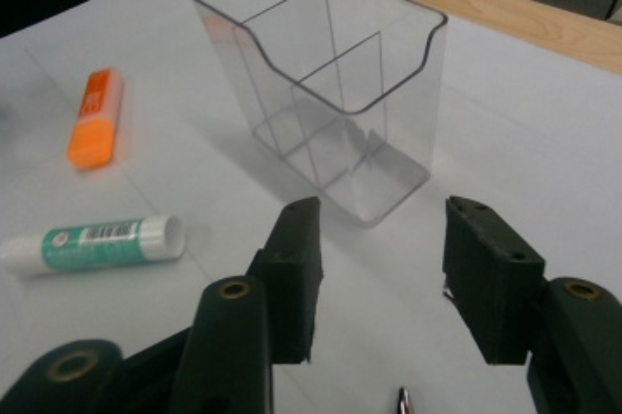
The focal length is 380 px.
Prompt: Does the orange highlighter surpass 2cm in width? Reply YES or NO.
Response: YES

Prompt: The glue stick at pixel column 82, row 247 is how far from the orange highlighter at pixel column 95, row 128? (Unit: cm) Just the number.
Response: 11.3

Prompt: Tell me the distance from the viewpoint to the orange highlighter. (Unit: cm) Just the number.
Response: 27.5

